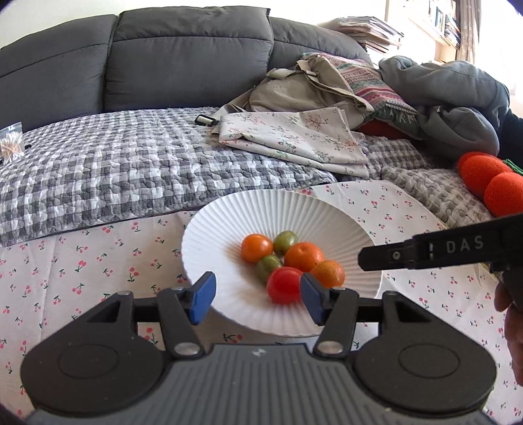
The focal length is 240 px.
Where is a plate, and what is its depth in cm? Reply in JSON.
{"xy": [209, 235], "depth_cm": 26.7}
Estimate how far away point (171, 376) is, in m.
0.048
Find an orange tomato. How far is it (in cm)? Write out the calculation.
Pixel: (257, 248)
Edge pixels: (240, 248), (273, 248)
Size in the image = 273 − 240 = 33 px
Real size ≈ 3.5 cm
Depth = focal length × real size ÷ size in the image = 240 × 3.5 ÷ 33 = 25.5 cm
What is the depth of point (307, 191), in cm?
38.7
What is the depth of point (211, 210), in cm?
29.2
